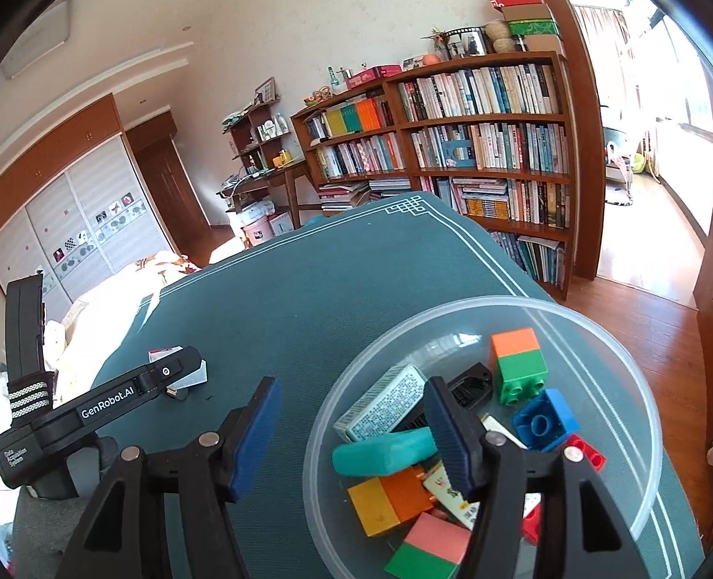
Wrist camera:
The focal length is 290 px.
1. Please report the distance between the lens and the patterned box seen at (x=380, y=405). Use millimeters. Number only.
167
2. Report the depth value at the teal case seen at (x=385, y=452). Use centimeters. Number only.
11.2
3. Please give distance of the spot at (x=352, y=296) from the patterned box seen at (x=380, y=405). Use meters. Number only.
0.168
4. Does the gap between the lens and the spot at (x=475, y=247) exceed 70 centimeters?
No.
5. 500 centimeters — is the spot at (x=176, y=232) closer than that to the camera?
Yes.
